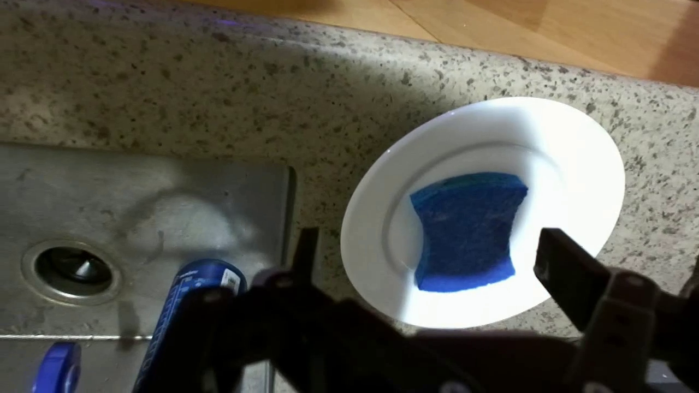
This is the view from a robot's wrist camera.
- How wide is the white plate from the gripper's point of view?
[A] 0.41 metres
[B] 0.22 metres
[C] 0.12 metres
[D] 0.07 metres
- B
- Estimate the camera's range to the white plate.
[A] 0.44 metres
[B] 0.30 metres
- B
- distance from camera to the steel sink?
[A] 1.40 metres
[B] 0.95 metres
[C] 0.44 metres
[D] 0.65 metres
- C
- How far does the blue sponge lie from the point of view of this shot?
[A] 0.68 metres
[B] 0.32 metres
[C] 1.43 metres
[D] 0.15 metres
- B
